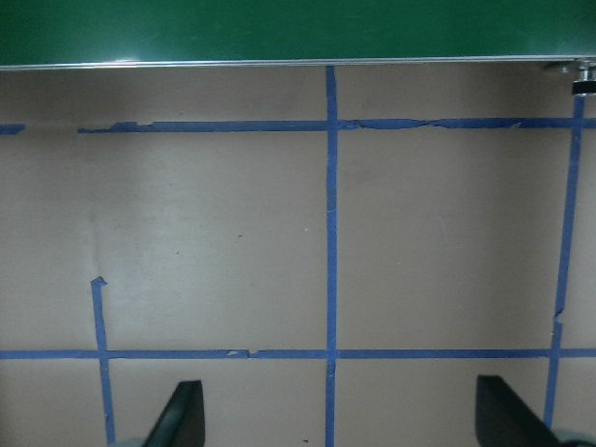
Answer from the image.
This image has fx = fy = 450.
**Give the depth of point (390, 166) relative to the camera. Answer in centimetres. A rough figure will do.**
It's roughly 44 cm from the lens.

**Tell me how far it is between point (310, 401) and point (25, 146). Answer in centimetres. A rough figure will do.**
It comes to 40 cm.

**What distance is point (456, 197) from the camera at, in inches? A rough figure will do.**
Point (456, 197) sits about 18 in away.

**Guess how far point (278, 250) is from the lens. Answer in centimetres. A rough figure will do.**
47 cm, roughly.

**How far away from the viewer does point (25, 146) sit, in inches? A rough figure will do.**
18 in or so.

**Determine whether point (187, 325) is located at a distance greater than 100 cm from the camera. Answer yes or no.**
No

